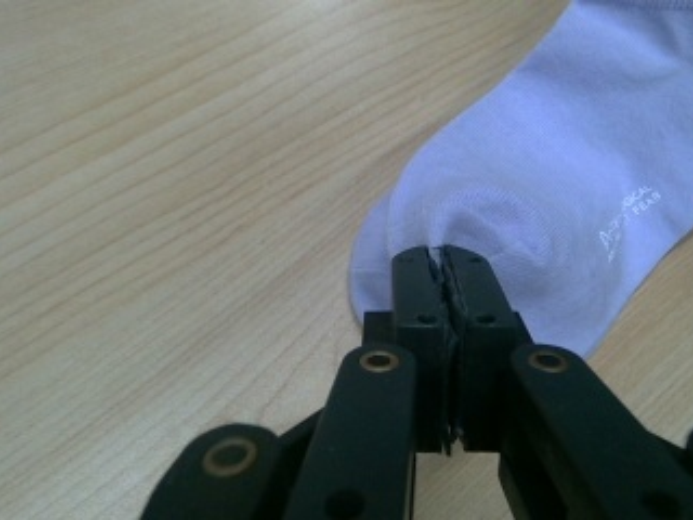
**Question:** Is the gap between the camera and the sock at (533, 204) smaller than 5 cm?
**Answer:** No

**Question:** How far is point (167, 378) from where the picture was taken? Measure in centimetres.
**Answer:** 14.3

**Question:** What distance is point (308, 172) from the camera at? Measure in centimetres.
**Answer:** 16.9

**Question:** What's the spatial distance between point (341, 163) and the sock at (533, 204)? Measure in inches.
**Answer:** 2.8

